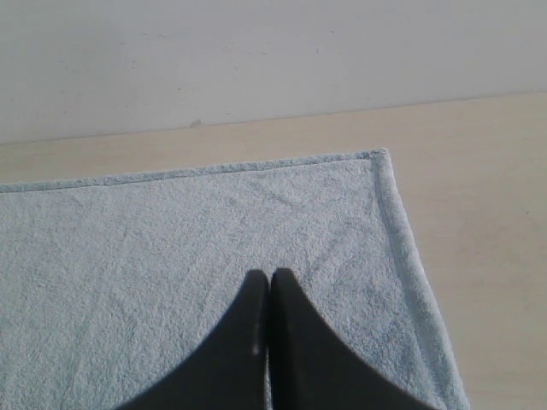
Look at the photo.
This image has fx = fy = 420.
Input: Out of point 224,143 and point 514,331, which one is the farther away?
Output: Point 224,143 is further.
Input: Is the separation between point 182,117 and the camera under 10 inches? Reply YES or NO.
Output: NO.
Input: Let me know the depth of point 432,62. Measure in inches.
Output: I'd say 24.0 inches.
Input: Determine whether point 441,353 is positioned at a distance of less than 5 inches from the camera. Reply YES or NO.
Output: NO.
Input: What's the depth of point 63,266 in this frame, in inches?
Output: Somewhere near 17.2 inches.
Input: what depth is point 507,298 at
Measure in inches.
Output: Depth: 12.8 inches.
